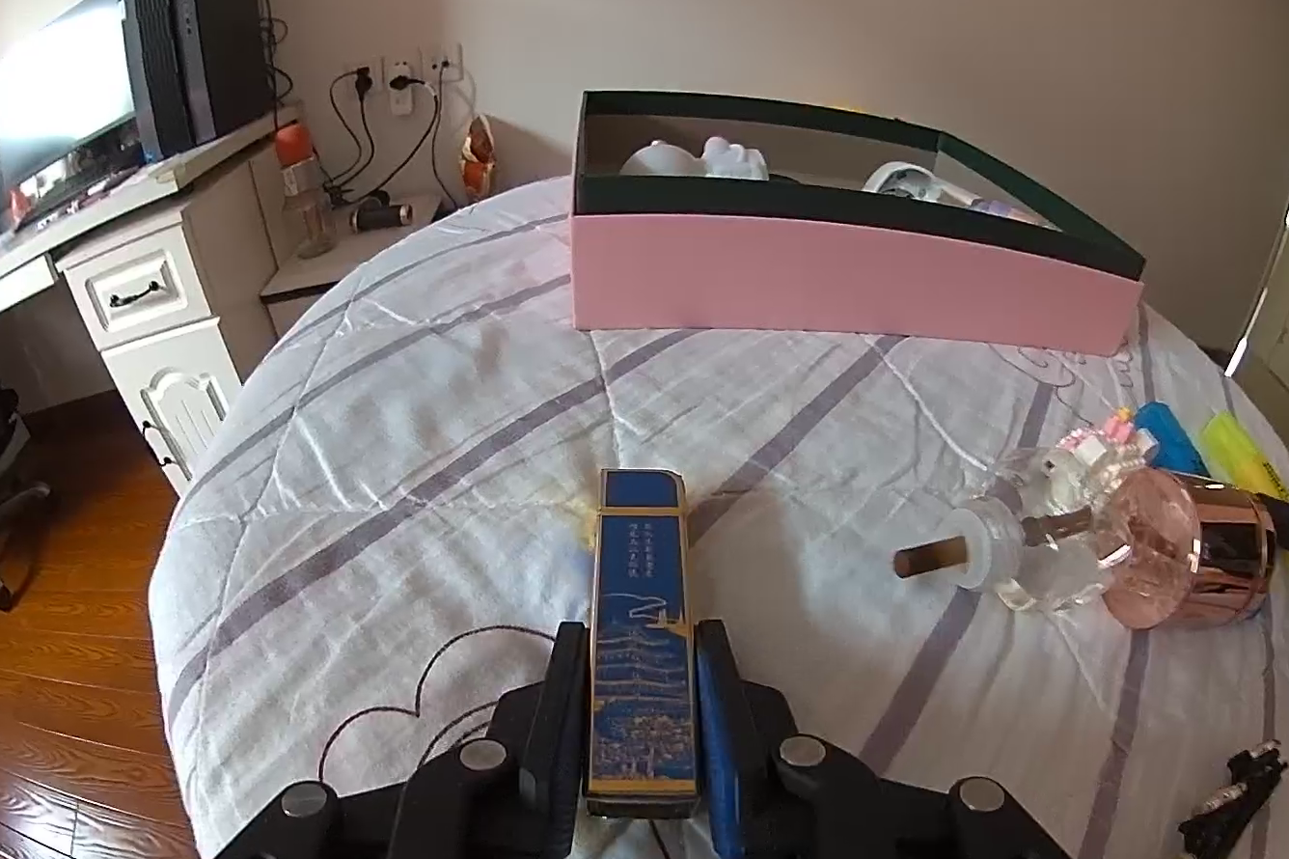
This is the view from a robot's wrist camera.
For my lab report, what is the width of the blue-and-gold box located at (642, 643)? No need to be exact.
approx. 2cm
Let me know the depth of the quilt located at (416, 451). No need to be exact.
approx. 16cm
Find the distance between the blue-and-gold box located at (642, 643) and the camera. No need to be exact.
approx. 11cm
